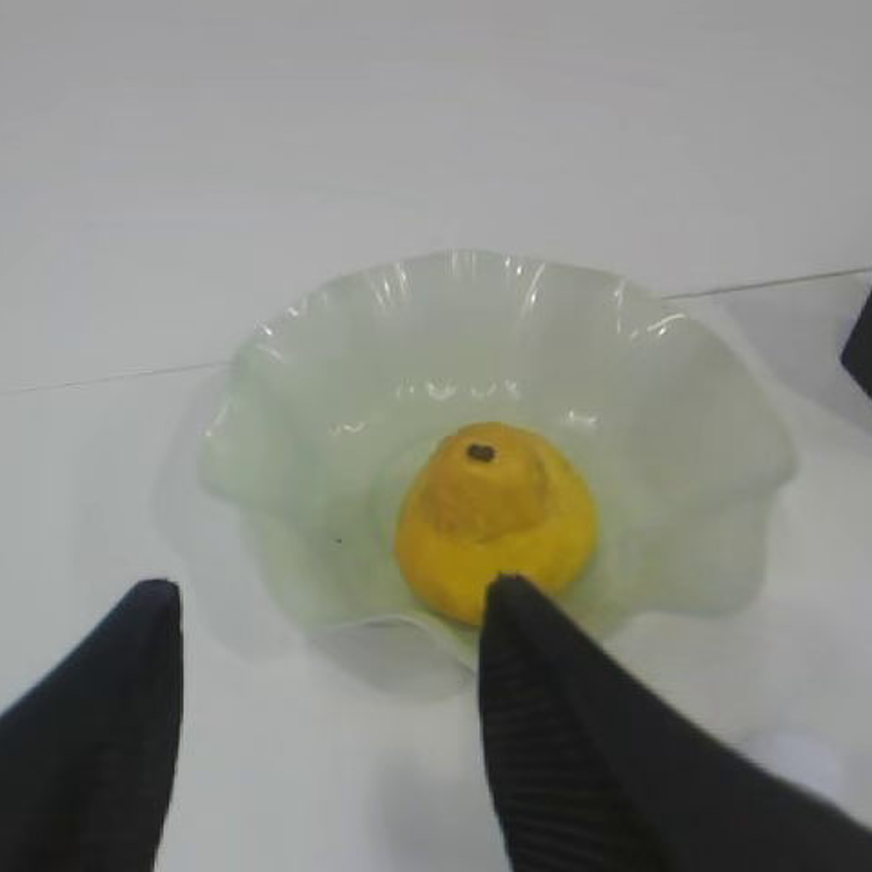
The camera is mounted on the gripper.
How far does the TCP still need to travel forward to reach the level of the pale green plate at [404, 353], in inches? 11.7 inches.
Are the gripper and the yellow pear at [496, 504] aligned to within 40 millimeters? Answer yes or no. No.
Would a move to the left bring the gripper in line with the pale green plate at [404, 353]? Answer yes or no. No.
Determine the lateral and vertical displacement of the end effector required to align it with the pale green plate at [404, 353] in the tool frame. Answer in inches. Shift 1.5 inches right and 2.1 inches down.
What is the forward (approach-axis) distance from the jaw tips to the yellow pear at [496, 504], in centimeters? Around 16.0 centimeters forward.
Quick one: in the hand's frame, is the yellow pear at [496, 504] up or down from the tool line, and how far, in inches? The gripper should go 2.4 inches down.
